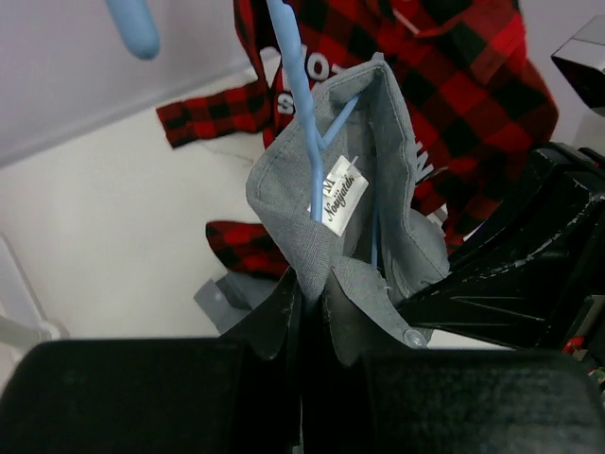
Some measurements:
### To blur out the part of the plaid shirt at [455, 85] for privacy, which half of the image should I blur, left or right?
Right.

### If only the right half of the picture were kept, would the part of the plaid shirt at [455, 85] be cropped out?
No.

